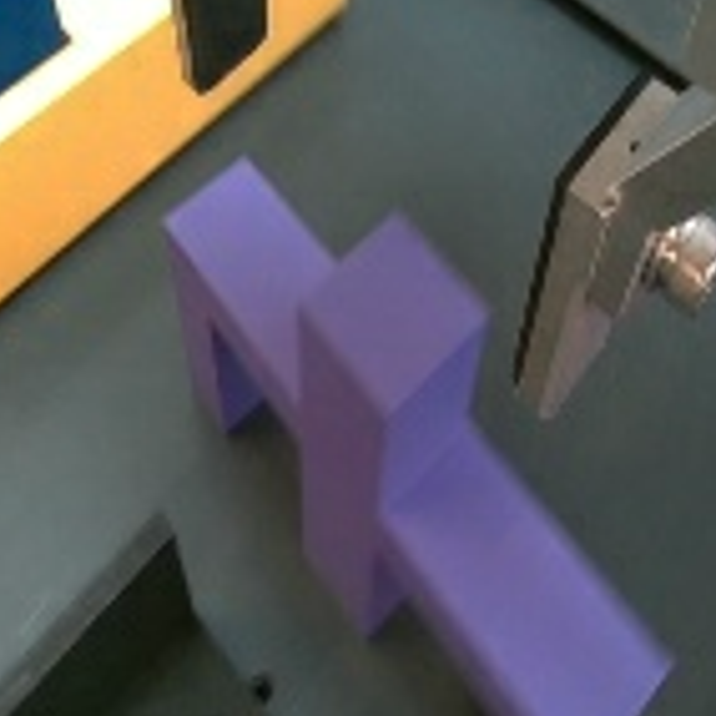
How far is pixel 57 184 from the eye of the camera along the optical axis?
0.28 metres

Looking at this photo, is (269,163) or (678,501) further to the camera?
(269,163)

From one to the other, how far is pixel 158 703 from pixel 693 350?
0.21 m

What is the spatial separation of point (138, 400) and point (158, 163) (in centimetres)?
8.5

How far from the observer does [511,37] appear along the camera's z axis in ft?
1.23

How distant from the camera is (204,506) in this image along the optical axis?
261mm

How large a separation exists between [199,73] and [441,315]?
0.06m

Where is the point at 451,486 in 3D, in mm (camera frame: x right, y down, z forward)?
(23, 23, 193)

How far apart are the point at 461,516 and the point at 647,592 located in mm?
99

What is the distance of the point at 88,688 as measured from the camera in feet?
0.67

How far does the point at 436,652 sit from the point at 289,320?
0.09 metres

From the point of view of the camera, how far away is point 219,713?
225 millimetres

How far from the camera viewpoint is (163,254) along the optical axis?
307mm

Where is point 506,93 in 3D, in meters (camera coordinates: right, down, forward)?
(0.067, -0.090, 0.358)

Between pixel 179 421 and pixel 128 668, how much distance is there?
75mm

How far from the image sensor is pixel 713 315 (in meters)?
0.31

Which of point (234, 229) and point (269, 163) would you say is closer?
point (234, 229)

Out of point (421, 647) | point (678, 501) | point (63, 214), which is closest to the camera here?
point (421, 647)

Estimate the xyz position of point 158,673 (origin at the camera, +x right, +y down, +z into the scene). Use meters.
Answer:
(-0.059, 0.069, 0.229)

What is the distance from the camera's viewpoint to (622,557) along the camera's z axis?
10.25 inches

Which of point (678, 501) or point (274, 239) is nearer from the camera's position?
point (274, 239)

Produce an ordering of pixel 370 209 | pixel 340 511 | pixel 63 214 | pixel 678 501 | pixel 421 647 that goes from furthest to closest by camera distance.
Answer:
pixel 370 209
pixel 63 214
pixel 678 501
pixel 421 647
pixel 340 511

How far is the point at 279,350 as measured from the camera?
208 millimetres
